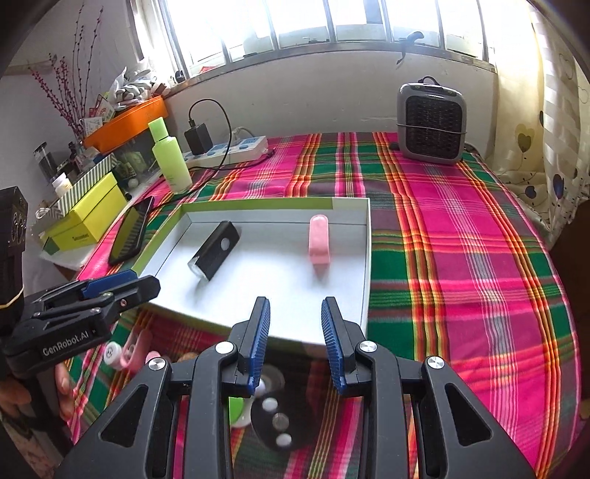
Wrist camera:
The spot at pixel (x=389, y=303) is at a depth of 0.170m.
The spot at pixel (x=430, y=315) lies at a distance from the black disc at (x=280, y=424) of about 0.136m.
The depth of the spot at pixel (x=430, y=315) minus the depth of the black disc at (x=280, y=424) comes out to 0.050m.
distance from the spot at pixel (x=435, y=225) to the spot at pixel (x=134, y=100) is roughly 0.673m
Going straight from the spot at pixel (x=449, y=368) to the spot at pixel (x=317, y=55) covers 0.599m.
Looking through the camera, the spot at pixel (x=134, y=100) is about 0.371m away.
The range from the camera to the spot at pixel (x=317, y=55) is 0.391m.
Comparing the spot at pixel (x=263, y=382) with the spot at pixel (x=449, y=368), the object at greater depth is the spot at pixel (x=263, y=382).
